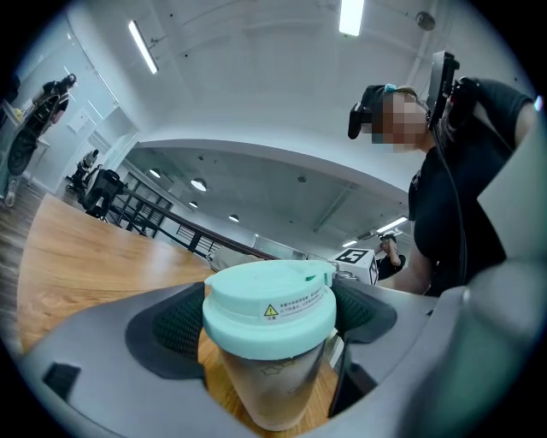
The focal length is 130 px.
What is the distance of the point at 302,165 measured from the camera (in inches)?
61.51

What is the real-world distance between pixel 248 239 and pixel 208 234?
514.7cm

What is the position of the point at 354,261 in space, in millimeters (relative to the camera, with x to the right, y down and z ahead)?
(147, 75, 199)

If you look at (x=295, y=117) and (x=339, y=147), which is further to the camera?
(x=295, y=117)

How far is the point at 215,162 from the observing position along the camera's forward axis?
12.296 ft

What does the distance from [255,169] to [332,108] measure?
8.146 feet

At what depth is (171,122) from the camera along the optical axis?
213.3 centimetres

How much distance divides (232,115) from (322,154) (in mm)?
1740

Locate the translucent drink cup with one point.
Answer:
[272, 377]

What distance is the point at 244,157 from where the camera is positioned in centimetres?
326.0

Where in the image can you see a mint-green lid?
(269, 307)

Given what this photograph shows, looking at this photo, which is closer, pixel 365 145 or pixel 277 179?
pixel 365 145

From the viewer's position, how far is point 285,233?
6.678 metres

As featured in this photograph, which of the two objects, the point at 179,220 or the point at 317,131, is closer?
the point at 179,220

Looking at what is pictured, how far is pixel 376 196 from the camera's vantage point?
279.2 cm

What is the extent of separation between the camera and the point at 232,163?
363.7 cm

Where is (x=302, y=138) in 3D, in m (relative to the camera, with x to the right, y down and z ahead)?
(0.411, -1.071, 1.518)

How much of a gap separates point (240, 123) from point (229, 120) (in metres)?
0.285

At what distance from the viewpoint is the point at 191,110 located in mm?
2193
